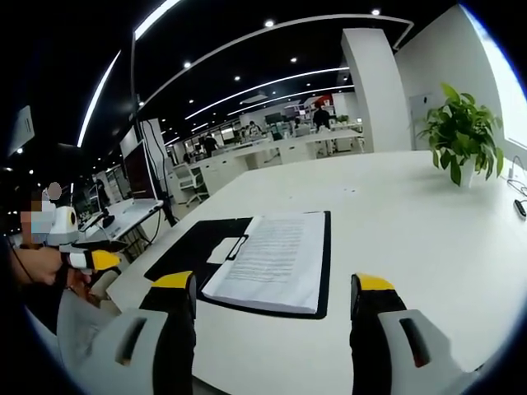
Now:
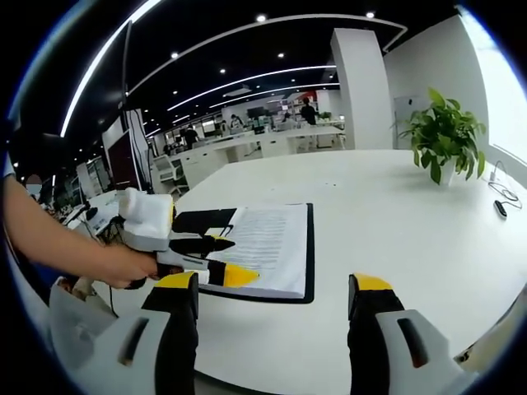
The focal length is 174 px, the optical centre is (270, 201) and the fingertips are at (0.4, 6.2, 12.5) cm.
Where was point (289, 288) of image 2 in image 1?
[301, 303]
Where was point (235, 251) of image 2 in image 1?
[248, 263]
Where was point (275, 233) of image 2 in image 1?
[290, 243]
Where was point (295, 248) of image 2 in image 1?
[310, 259]
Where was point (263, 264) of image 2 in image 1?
[277, 277]
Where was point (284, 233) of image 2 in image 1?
[300, 243]
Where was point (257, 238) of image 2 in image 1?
[272, 249]
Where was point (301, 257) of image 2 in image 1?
[316, 269]
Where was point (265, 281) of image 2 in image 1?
[277, 295]
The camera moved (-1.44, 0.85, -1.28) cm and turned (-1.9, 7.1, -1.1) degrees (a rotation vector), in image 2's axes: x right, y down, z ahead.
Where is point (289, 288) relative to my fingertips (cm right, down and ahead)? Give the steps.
In image 1: (301, 303)
Lens distortion: too large to triangulate
Depth by eye ≈ 25.2 cm
Right of the camera ≈ 3.1 cm
Down from the camera ≈ 13.8 cm
Offset = (right, down, depth) − fingertips = (3.1, 13.8, 25.2) − (0.4, 6.2, 12.5) = (2.7, 7.6, 12.7) cm
Between the fingers? no
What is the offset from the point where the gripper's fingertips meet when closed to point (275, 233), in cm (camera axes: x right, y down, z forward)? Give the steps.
In image 1: (290, 243)
Lens distortion: small
Without the rotation = (290, 243) rotated by (1.9, -7.1, 1.1) degrees = (268, 237)
Parallax in x = 268 − 275 = -7 px, too small to triangulate
Depth by eye ≈ 39.3 cm
Right of the camera = (x − centre x) × depth / focal length = (275 − 270) × 39.3 / 174 = 1.1 cm
Down from the camera = (y − centre y) × depth / focal length = (233 − 201) × 39.3 / 174 = 7.2 cm
Offset = (right, down, depth) − fingertips = (1.1, 7.2, 39.3) − (0.4, 6.2, 12.5) = (0.7, 1.0, 26.8) cm
Between the fingers? no
